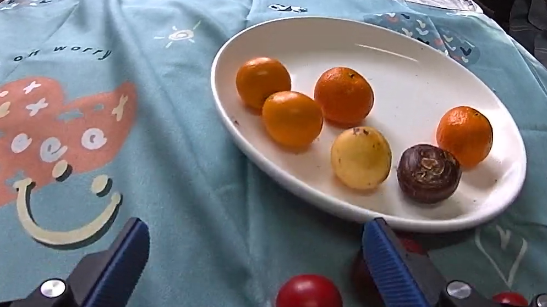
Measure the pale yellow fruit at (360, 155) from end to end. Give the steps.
Physical size ≈ 3.7 cm
Edge pixels: (356, 192), (365, 126)
Apparent size = sqrt((365 - 356)^2 + (192 - 126)^2) = 67 px
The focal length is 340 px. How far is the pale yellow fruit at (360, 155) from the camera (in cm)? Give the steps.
Depth = focal length * physical size / apparent size = 340 * 3.7 / 67 = 18.8 cm
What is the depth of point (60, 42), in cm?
30.2
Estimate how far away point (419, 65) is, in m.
0.313
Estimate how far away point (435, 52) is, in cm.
31.0
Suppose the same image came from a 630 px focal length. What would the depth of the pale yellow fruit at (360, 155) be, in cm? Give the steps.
Depth = focal length * physical size / apparent size = 630 * 3.7 / 67 = 34.8 cm
